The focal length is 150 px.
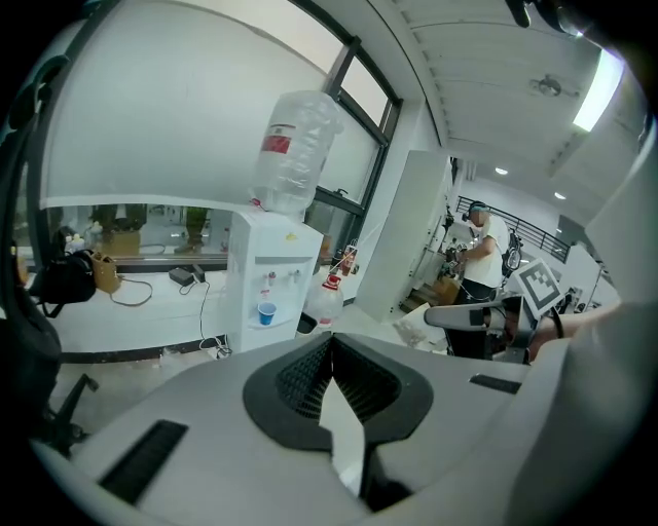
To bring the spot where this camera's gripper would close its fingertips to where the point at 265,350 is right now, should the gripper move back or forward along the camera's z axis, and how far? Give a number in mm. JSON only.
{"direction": "back", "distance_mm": 30}

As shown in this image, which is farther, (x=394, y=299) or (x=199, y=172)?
(x=394, y=299)

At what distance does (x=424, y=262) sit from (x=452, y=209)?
6216 millimetres

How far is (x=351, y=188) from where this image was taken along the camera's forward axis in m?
1.51

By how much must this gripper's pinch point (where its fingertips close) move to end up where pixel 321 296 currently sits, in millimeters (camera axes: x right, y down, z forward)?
(-70, 183, 934)

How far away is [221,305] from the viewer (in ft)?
2.38

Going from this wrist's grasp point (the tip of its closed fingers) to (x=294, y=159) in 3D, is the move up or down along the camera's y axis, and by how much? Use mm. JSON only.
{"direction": "up", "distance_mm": 389}

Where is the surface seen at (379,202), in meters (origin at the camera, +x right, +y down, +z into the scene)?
(0.549, -0.657, 1.616)

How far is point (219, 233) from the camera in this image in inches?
39.95

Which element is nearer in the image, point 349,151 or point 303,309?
point 303,309

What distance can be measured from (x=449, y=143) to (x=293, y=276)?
11.105 feet

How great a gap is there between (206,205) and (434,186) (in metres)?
1.86

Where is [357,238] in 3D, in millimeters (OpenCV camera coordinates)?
(318, -273, 1802)

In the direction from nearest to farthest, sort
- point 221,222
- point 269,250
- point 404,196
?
point 269,250
point 221,222
point 404,196

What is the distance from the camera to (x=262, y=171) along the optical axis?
18.02 inches

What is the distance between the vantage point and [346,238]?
6.132 ft

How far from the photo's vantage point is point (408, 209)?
142.0 centimetres

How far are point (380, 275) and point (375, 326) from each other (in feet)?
1.81

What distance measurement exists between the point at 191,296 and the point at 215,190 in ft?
2.04

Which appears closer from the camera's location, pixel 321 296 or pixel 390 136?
pixel 321 296

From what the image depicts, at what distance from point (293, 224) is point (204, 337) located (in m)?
0.85

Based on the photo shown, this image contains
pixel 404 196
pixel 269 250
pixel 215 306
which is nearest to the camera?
pixel 269 250

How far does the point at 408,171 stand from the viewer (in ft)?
4.56

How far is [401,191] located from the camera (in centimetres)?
145.5

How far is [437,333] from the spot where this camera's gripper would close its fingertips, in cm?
18.6

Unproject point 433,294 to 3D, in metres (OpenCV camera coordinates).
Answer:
(1.702, 0.538, 2.266)

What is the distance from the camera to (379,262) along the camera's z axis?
1.63 metres
